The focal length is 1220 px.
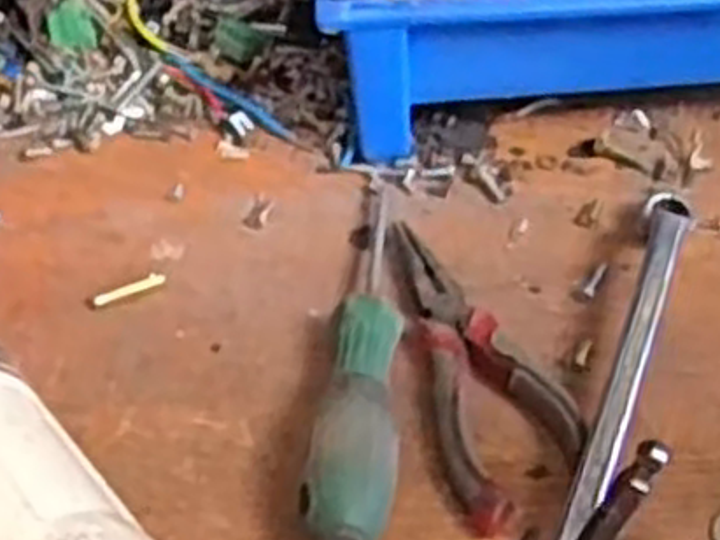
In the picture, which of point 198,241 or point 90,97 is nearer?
point 198,241

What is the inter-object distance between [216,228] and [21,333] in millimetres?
96

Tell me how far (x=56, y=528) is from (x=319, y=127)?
0.30 meters

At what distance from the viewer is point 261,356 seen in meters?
0.50

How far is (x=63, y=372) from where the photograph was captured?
0.49m

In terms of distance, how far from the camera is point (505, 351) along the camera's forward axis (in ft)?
1.57

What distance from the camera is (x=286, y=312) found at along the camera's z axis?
51.3cm

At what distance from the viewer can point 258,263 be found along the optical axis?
1.756ft

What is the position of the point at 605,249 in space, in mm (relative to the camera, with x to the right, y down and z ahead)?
(109, -9, 537)

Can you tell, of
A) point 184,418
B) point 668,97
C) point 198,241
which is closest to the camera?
point 184,418

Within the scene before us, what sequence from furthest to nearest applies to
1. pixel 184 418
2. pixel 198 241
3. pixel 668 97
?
1. pixel 668 97
2. pixel 198 241
3. pixel 184 418

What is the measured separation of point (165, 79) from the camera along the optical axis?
621mm

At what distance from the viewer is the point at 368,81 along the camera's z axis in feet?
1.81

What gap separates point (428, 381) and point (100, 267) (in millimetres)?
157

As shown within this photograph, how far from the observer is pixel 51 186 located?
0.57 m

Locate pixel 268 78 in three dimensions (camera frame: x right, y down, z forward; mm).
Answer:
(-46, -98, 625)

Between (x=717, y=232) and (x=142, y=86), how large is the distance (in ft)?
0.95

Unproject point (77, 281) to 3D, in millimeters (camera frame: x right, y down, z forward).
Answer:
(-119, 4, 531)

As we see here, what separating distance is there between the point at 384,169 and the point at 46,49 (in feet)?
0.64

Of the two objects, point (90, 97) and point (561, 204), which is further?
point (90, 97)

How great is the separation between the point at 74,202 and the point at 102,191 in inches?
0.54

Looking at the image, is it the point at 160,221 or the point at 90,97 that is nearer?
the point at 160,221

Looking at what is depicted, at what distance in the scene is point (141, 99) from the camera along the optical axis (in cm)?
61.5
